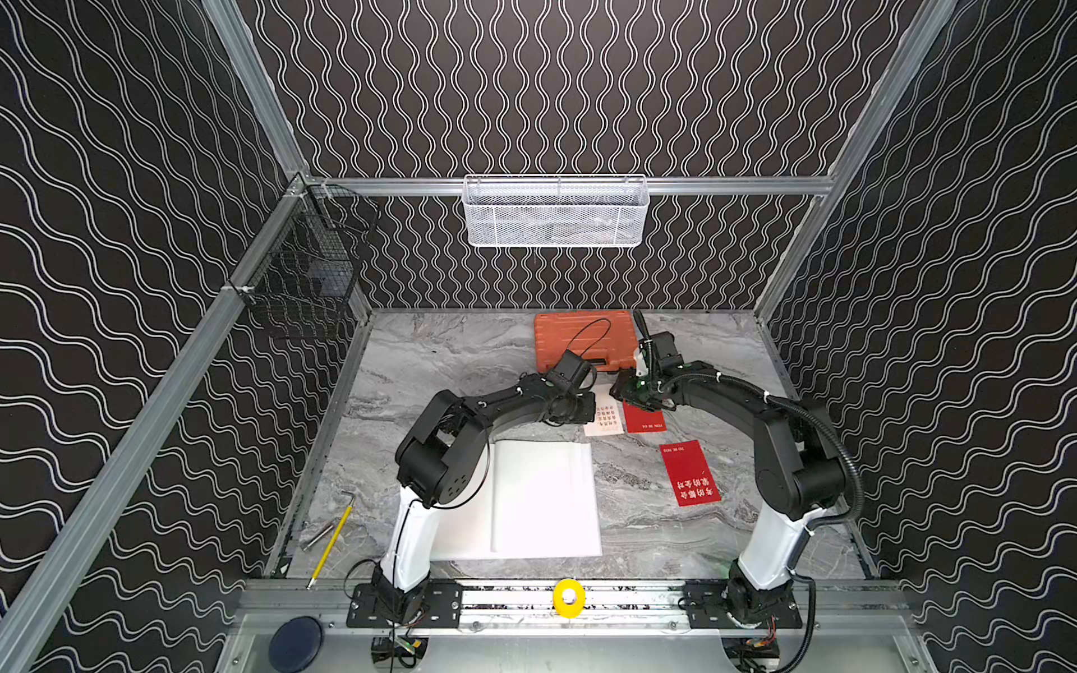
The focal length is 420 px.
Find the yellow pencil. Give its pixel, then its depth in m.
(318, 572), 0.798 m
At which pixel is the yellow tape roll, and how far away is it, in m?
(569, 610), 0.749 m
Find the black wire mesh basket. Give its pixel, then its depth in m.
(316, 254), 1.050 m
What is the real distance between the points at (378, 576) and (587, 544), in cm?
38.3
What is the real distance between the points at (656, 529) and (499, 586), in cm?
32.8
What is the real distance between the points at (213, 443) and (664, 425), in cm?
89.4
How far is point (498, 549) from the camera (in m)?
0.815
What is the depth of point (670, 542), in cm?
83.7
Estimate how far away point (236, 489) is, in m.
0.761
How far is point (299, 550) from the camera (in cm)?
82.1
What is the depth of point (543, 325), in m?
1.138
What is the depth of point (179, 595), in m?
0.632
